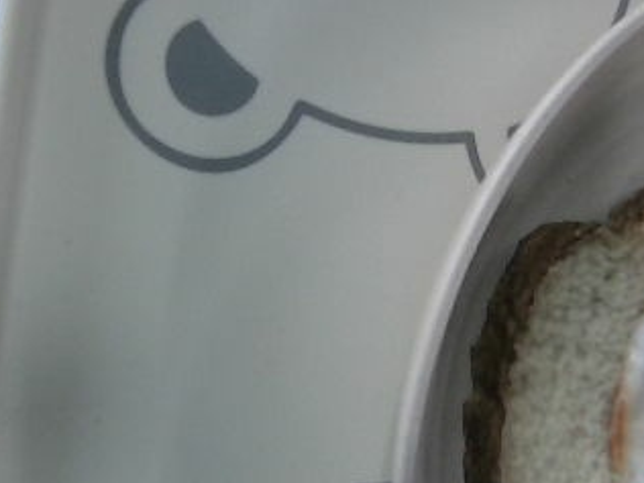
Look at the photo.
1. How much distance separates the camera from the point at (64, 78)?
15.9 centimeters.
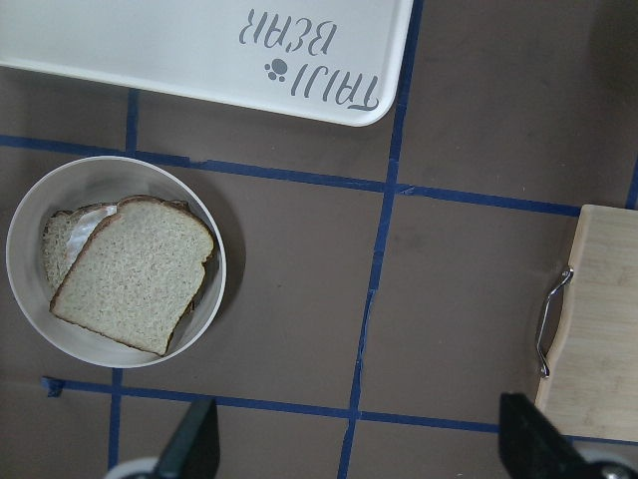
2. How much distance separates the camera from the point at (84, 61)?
41.2 centimeters.
